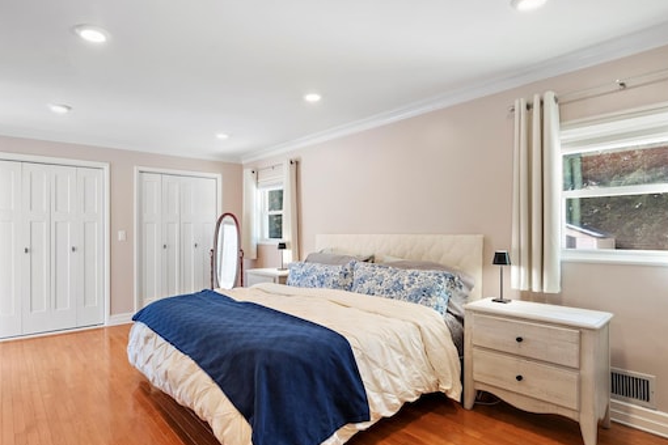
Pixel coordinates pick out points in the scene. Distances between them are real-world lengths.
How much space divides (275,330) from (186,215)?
3856 millimetres

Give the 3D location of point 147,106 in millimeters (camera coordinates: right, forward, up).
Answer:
(-1715, 3496, 1056)

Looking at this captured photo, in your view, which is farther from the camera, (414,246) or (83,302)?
(83,302)

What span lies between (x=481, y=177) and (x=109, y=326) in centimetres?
454

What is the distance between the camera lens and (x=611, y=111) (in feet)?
8.69

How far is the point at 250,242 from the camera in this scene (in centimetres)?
576

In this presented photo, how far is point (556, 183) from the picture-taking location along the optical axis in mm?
2778

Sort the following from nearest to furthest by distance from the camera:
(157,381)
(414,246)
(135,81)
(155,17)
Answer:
(155,17)
(157,381)
(135,81)
(414,246)

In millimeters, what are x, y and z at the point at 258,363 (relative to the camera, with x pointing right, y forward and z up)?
(-353, 1779, -652)

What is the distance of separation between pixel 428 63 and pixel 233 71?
4.52ft

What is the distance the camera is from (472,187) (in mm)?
3299

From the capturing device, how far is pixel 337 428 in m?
1.91

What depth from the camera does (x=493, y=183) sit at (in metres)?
3.17

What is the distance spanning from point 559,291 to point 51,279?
200 inches

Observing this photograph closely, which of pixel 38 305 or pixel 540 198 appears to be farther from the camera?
pixel 38 305

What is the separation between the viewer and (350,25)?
88.6 inches

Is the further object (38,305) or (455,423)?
(38,305)

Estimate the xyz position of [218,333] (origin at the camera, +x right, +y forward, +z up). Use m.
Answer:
(-0.65, 2.13, -0.62)

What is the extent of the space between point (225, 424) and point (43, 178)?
4091 mm

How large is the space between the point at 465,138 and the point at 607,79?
974 millimetres

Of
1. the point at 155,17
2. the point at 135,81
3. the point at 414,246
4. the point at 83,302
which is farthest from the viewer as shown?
the point at 83,302

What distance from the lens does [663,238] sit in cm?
253

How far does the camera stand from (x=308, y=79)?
9.87 ft
